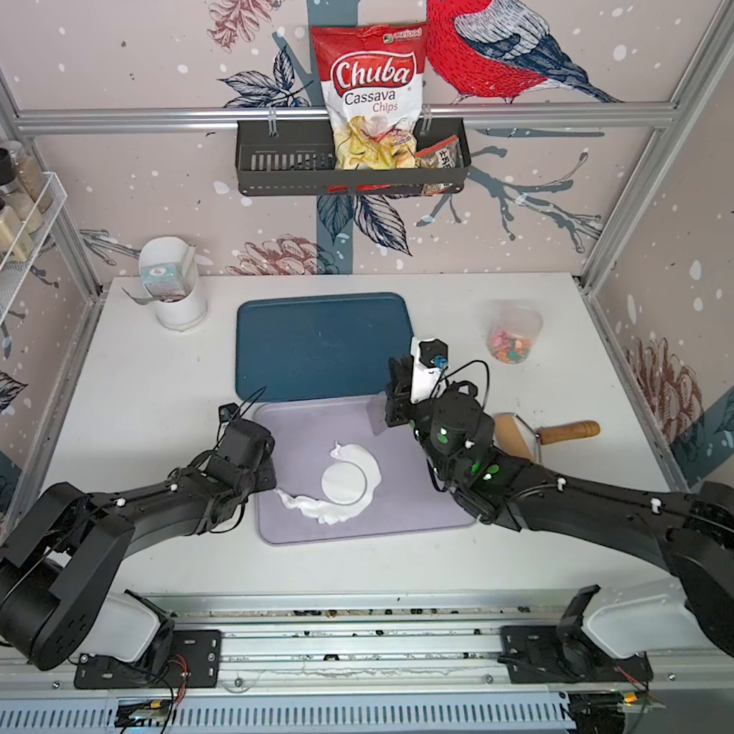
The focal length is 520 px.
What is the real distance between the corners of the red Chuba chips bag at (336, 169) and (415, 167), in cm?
13.4
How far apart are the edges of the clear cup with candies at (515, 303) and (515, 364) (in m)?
0.13
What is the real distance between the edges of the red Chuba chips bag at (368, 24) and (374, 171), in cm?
21.8
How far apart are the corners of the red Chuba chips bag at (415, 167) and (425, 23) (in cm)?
21.2
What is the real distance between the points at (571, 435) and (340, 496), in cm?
44.0
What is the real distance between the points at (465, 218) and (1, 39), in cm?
93.8
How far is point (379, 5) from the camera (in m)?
0.84
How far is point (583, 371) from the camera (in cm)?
107.6
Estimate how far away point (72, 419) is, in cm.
101.8
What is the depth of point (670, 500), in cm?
48.7
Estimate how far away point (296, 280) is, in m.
1.25
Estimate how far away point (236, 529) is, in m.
0.78
